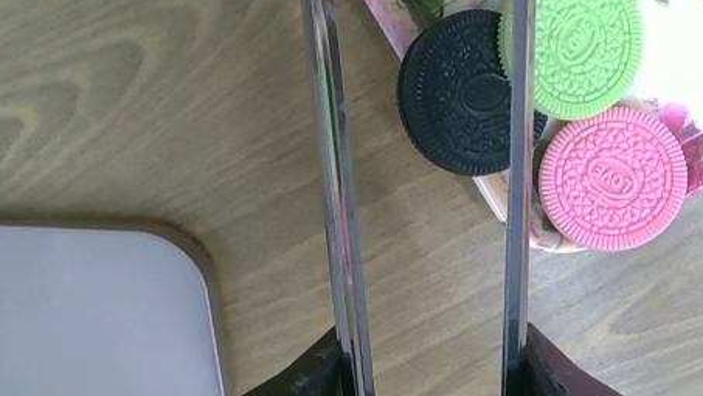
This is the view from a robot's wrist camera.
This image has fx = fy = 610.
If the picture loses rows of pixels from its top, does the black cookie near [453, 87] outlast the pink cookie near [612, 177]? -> No.
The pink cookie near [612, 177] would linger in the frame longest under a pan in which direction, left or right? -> Right.
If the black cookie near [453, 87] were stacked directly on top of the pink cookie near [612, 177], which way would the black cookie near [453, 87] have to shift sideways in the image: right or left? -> Right.
